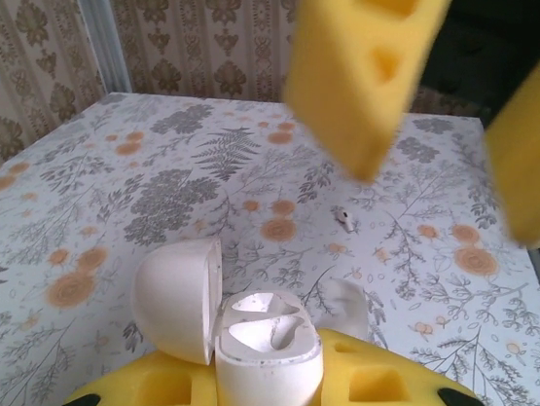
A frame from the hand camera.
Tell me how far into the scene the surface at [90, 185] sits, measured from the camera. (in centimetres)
Approx. 51.1 cm
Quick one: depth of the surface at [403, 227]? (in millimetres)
Approx. 422 mm
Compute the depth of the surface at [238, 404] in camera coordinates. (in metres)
Approx. 0.062 m
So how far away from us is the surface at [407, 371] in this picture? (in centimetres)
Approx. 6.7 cm
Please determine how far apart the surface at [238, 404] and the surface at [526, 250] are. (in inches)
Approx. 16.6 in
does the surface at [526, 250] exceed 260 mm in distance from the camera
Yes
